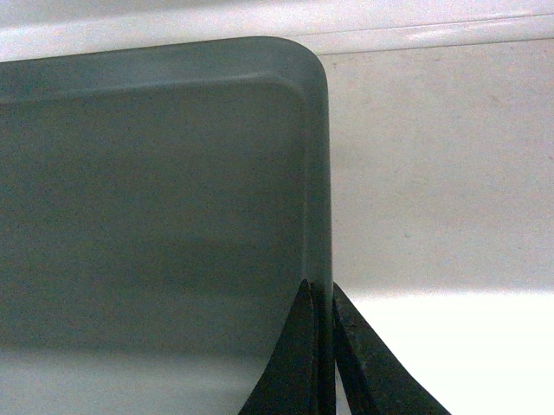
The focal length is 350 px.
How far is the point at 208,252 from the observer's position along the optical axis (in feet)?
0.39

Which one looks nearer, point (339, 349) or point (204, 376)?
point (339, 349)

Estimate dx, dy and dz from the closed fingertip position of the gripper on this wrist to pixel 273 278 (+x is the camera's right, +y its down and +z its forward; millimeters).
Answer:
(-12, -2, 11)

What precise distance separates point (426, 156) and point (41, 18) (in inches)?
12.36

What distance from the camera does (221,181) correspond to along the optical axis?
0.446ft

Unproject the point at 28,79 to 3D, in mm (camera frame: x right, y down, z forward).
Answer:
(-123, -65, 166)

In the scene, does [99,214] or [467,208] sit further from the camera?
[467,208]

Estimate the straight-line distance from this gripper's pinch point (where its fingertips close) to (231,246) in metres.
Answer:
0.04

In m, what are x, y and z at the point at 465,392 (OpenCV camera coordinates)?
(0.082, 0.081, 0.156)

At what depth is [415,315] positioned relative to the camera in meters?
0.18

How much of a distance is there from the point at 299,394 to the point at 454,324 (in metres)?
0.14

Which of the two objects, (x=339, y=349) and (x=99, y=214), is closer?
(x=339, y=349)

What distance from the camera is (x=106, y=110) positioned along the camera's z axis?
0.17 meters

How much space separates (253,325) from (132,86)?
0.13m

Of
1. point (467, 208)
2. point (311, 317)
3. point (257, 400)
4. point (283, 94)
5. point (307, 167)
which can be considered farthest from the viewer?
point (467, 208)

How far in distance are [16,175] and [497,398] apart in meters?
0.24

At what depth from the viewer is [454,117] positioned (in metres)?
0.24

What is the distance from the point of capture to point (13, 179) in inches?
6.10

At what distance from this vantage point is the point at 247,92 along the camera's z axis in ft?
0.52

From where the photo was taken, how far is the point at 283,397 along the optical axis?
62 mm

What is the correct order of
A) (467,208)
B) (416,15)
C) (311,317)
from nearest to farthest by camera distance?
(311,317) → (467,208) → (416,15)

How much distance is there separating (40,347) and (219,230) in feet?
0.23

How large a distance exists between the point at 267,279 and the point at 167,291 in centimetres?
3.4

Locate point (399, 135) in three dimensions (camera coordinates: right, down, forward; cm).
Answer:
(8.0, -5.5, 24.0)

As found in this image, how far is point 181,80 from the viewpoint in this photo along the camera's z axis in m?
0.17

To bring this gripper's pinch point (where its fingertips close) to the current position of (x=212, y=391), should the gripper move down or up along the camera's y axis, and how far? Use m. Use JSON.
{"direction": "down", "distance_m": 0.027}

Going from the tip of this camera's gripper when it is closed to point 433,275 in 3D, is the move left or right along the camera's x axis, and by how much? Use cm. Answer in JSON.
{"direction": "right", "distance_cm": 7.1}
